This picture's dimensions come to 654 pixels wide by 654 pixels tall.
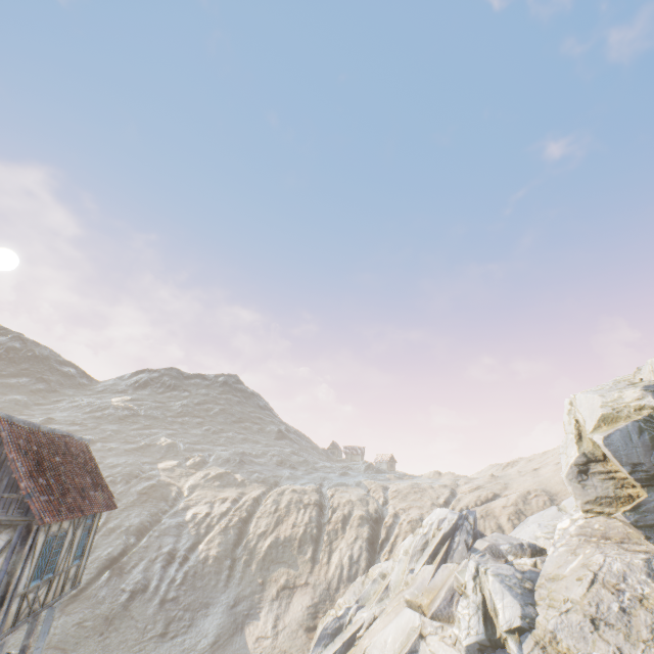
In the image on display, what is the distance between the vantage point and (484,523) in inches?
1446

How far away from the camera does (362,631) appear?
2511 cm

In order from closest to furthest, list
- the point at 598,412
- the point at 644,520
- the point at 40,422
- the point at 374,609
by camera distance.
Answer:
the point at 644,520 → the point at 598,412 → the point at 374,609 → the point at 40,422

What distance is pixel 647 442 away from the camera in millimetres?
18781

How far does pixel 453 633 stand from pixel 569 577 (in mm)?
7608

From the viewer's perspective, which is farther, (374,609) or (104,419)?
(104,419)

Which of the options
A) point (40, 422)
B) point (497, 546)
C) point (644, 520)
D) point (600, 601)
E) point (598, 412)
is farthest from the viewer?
point (40, 422)

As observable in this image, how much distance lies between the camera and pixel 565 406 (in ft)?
90.2

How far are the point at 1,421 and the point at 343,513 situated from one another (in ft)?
135

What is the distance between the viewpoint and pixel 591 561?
61.1 feet

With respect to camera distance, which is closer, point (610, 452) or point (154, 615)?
point (610, 452)

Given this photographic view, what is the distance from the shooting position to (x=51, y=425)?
210ft

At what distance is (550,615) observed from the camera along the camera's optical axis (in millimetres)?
17562

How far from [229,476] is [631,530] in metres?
52.0

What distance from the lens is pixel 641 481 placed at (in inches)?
737

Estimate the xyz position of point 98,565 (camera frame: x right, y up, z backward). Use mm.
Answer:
(-21717, -22689, -31094)

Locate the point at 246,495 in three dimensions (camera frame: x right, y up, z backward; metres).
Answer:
(-12.32, -25.82, -50.22)

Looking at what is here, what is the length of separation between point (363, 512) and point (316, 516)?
6315 mm

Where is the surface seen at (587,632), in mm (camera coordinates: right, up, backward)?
(12762, -14969, -16047)

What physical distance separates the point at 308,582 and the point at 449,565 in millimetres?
14971

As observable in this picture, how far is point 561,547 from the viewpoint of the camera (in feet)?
69.7

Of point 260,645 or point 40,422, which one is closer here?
point 260,645

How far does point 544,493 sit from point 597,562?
27.8 m
